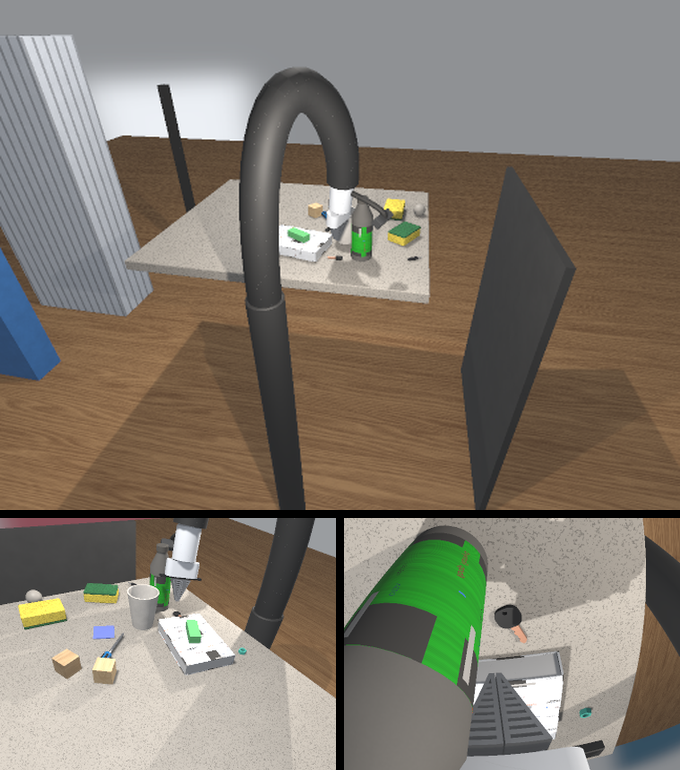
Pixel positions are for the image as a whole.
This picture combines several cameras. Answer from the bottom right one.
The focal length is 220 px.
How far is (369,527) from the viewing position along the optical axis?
11.5 cm

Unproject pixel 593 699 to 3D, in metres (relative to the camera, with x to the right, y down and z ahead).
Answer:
(0.113, 0.077, 0.289)

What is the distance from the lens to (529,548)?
137 millimetres

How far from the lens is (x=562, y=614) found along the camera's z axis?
0.179 m

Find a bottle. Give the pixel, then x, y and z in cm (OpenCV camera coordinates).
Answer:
(398, 690), at (-2.6, 1.2, 4.7)

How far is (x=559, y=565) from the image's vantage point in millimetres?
147

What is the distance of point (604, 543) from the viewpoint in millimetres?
135

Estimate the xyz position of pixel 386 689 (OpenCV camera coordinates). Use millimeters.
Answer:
(-28, 11, 45)

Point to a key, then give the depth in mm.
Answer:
(511, 620), 178 mm

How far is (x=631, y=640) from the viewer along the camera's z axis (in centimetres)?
20.7

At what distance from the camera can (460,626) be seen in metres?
0.076

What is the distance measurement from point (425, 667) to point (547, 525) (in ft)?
0.381

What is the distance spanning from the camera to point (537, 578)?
0.154m

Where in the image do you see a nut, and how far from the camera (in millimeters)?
(585, 712), 301 millimeters
